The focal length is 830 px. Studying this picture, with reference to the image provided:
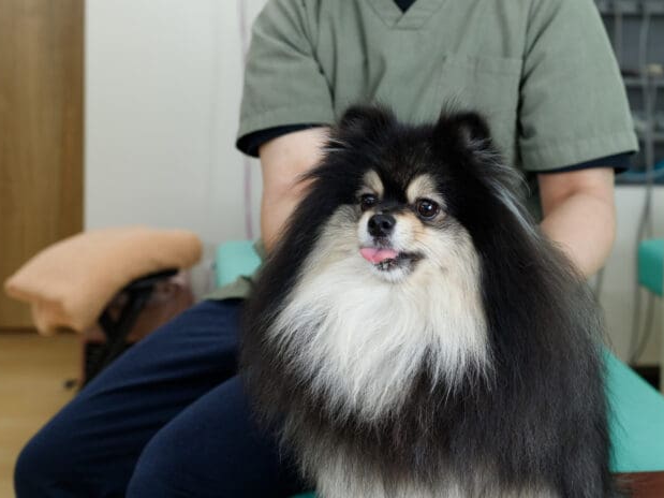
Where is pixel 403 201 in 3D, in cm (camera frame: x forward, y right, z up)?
(104, 9, 6)

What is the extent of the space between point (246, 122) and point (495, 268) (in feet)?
2.34

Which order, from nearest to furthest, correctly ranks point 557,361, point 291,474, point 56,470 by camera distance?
1. point 557,361
2. point 291,474
3. point 56,470

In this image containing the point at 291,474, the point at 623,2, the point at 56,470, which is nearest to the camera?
the point at 291,474

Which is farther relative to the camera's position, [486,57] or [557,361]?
[486,57]

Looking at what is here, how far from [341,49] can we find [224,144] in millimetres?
1692

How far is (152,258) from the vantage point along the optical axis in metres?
2.70

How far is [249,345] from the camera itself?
1.14 metres

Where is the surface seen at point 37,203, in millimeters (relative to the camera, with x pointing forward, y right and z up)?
(3592, -1272, 197)

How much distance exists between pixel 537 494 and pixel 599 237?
0.52 metres

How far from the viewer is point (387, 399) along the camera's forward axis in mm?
1019

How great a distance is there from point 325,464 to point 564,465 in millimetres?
295

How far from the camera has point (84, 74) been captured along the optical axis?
3.47 metres

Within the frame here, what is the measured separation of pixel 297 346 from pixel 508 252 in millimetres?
294

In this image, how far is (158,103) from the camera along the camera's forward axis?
3.17 m

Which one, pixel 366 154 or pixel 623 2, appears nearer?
pixel 366 154

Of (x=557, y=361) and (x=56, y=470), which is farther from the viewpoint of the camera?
(x=56, y=470)

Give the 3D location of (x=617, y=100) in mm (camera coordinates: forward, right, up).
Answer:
(1442, 498, 260)

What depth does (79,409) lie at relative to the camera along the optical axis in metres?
1.52

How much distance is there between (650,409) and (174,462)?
32.7 inches

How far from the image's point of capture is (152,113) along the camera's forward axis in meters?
3.18

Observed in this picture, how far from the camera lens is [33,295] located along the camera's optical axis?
2.61 m

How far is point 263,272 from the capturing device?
1.17 meters
